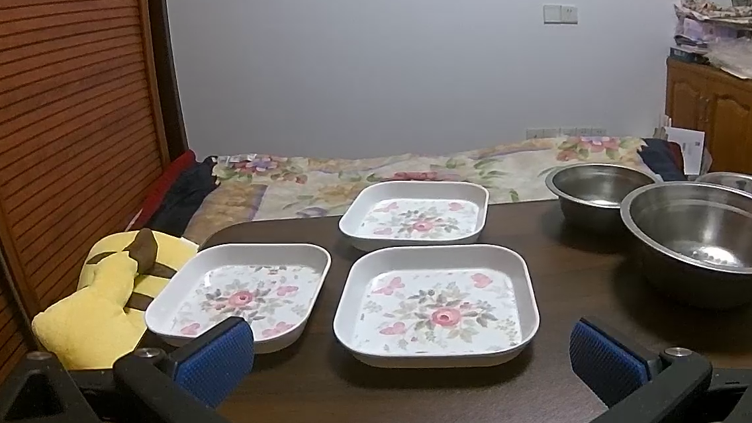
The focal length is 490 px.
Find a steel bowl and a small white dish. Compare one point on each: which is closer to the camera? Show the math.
Steel bowl: at (711, 243), depth: about 41.9 cm
Small white dish: at (387, 212), depth: about 56.0 cm
Compare the depths: 41.9 < 56.0
Closer to the camera: steel bowl
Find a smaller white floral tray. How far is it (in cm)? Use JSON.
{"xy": [266, 284], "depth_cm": 43.8}
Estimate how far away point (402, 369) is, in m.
0.330
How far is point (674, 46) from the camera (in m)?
2.150
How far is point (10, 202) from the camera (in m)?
0.654
